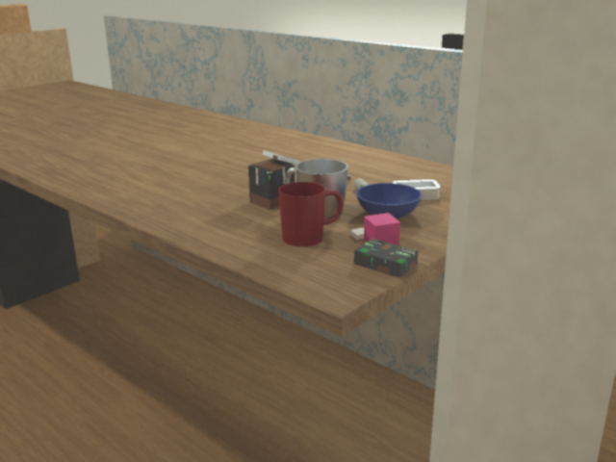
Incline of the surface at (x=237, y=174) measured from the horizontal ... 0°
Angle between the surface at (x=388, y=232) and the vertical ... 0°
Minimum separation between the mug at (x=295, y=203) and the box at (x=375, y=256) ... 9 cm
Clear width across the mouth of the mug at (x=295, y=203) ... 7 cm
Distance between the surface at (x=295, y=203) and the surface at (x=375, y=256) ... 15 cm
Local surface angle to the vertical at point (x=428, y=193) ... 0°
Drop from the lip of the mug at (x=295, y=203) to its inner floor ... 8 cm
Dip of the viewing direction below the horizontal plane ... 23°
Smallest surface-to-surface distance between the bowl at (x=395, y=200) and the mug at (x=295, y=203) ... 5 cm
